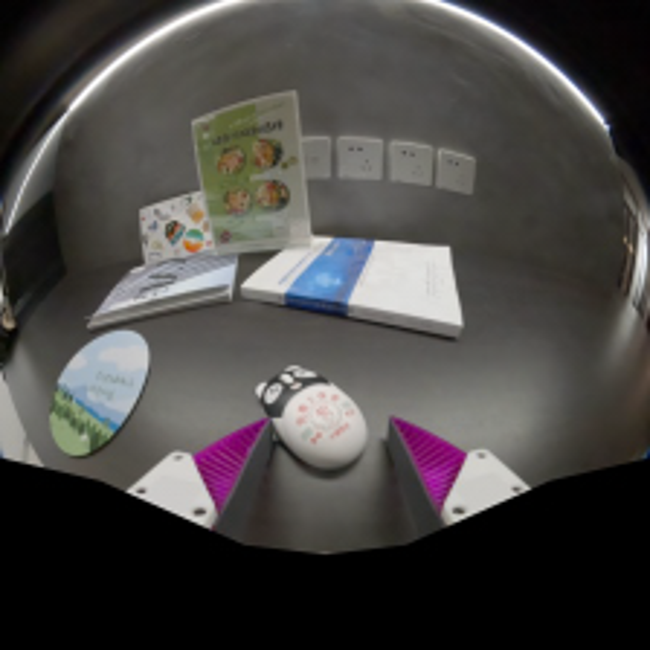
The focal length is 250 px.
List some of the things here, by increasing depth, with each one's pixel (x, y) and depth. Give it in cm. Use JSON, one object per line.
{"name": "white panda computer mouse", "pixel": [311, 416], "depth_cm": 17.0}
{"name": "white blue book", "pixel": [404, 285], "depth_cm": 33.9}
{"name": "green menu sign", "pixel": [251, 158], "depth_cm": 37.0}
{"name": "gray notebook", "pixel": [204, 277], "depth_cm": 40.0}
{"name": "white wall socket", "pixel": [454, 172], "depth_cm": 40.8}
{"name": "white wall socket", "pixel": [314, 149], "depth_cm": 41.4}
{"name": "white wall socket", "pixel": [407, 163], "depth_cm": 41.6}
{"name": "white wall socket", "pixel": [358, 158], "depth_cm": 42.0}
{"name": "white patterned card", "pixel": [181, 227], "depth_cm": 49.0}

